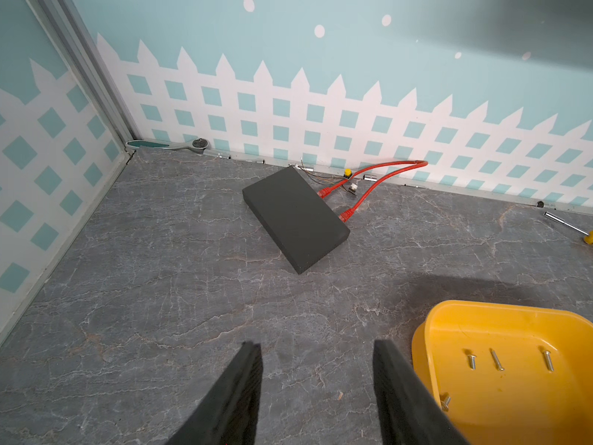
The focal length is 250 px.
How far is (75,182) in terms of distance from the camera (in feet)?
1.387

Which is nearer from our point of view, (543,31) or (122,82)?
(543,31)

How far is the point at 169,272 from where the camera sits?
0.358 m

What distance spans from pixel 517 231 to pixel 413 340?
0.315 m

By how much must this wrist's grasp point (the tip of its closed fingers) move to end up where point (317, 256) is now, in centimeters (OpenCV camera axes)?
(2.5, -0.3, 26.0)

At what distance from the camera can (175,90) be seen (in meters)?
0.429

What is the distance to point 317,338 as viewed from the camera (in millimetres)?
323

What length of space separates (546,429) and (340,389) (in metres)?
0.250

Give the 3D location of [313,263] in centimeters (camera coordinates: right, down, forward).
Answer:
(2.7, 5.6, 36.8)

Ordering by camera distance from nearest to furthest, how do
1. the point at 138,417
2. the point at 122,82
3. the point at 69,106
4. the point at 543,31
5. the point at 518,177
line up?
the point at 138,417
the point at 543,31
the point at 69,106
the point at 122,82
the point at 518,177

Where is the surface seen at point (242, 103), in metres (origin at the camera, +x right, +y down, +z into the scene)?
(-0.092, -0.192, 0.432)

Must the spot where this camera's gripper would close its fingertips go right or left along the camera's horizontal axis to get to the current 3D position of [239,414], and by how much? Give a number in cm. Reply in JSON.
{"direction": "left", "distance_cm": 2.3}

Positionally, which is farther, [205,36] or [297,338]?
[205,36]

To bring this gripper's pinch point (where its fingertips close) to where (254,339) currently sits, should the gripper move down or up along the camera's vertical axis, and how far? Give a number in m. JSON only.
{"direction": "down", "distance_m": 0.088}

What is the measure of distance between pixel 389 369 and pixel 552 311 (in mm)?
374

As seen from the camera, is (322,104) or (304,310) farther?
(322,104)

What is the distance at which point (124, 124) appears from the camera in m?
0.470

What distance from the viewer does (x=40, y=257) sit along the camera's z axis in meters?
0.390

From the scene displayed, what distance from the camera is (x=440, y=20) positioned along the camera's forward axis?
306mm

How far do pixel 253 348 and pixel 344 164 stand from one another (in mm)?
461

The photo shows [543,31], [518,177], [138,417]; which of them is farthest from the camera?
[518,177]

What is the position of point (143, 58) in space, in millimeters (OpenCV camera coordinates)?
(-234, -236, 394)

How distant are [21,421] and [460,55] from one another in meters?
0.649

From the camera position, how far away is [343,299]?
35.1 centimetres

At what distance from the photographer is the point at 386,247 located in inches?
15.78

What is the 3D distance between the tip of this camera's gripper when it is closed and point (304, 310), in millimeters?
252

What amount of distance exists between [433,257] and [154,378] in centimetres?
41.4
